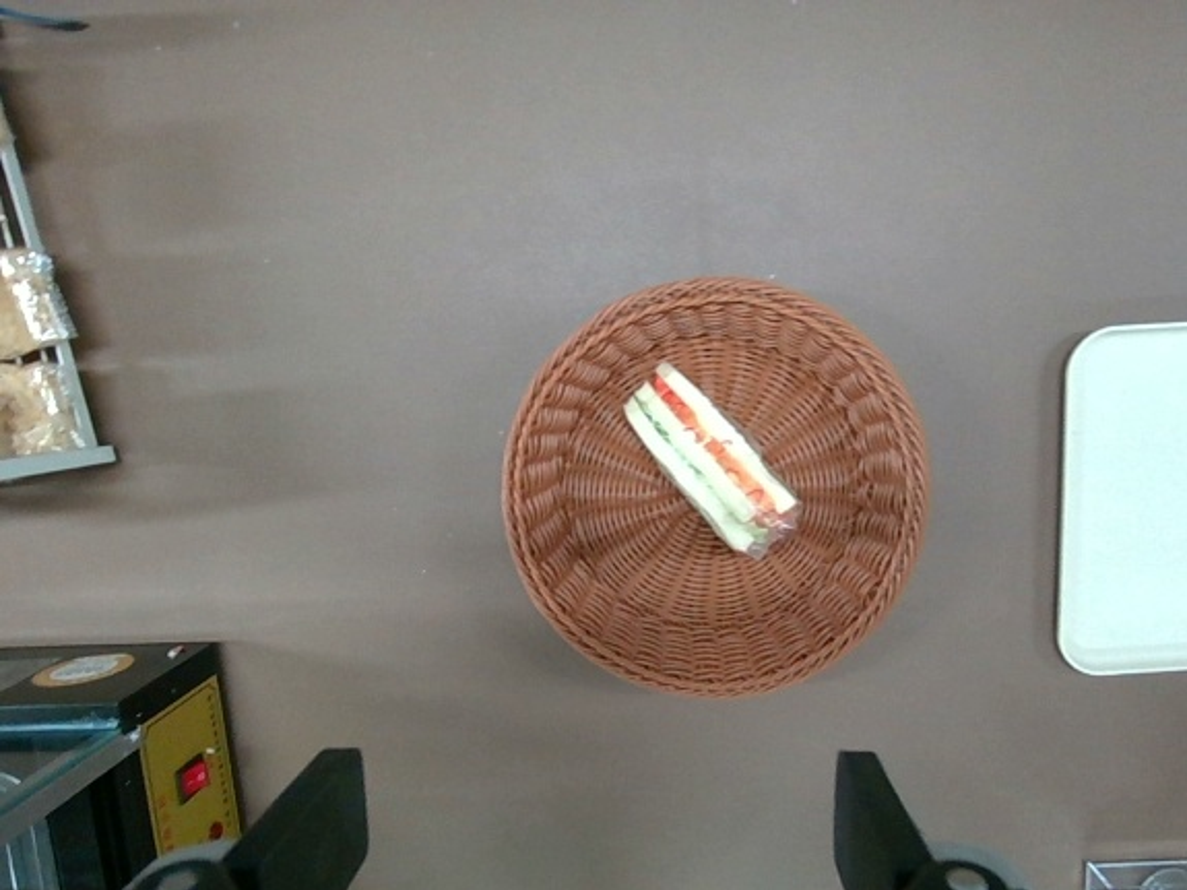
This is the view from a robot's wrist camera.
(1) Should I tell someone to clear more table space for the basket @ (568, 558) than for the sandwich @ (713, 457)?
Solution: yes
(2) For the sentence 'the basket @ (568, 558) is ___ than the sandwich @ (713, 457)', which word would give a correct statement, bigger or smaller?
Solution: bigger
